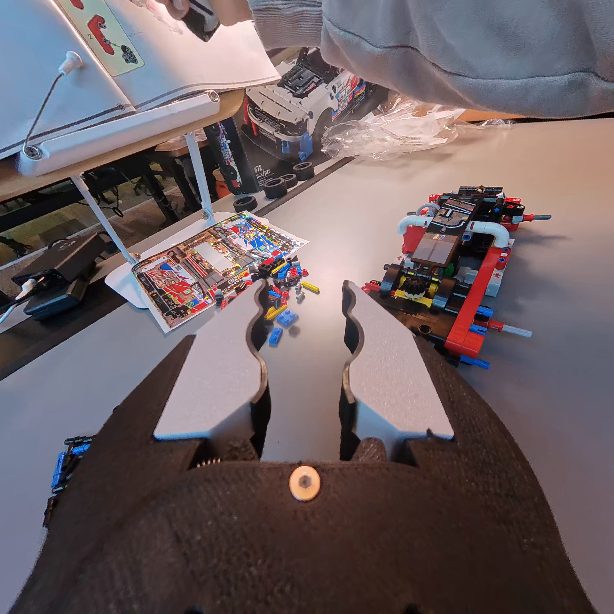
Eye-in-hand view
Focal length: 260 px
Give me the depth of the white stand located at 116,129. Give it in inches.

9.5

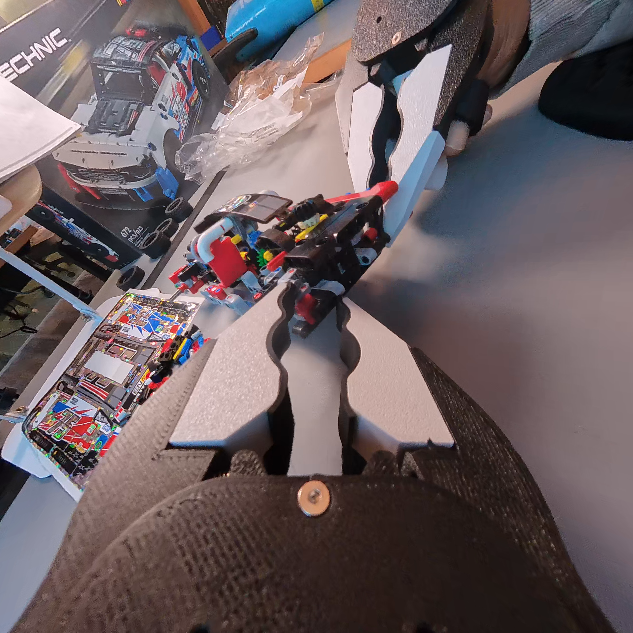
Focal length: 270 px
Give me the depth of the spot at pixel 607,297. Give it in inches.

5.2

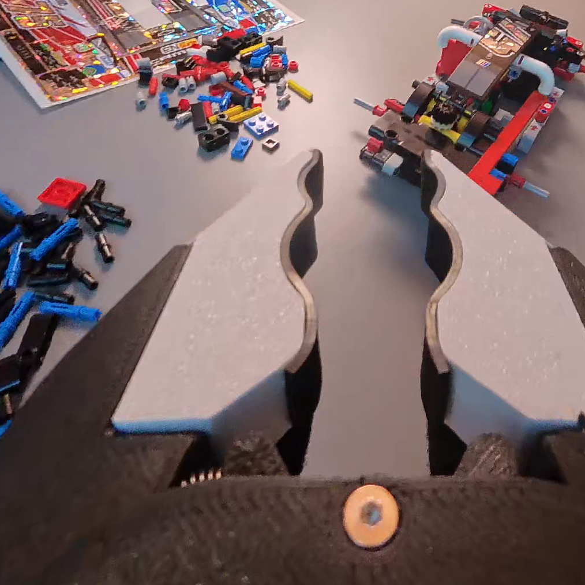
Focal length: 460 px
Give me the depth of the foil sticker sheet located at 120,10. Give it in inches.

13.6

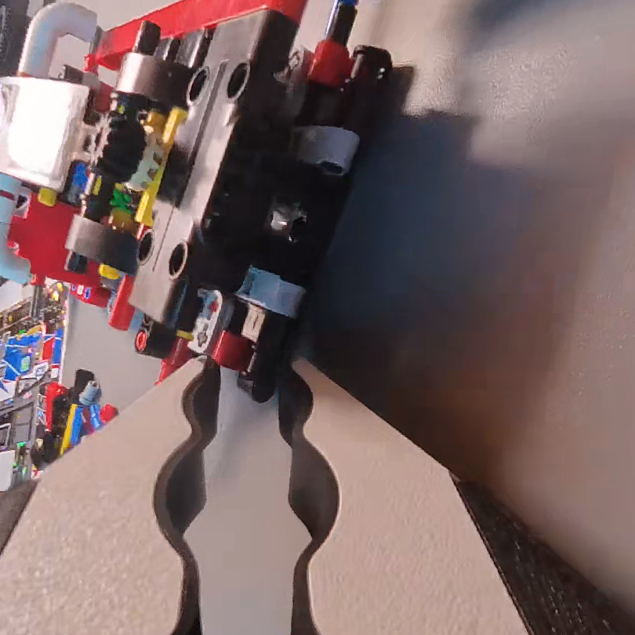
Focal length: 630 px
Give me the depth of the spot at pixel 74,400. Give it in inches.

9.9

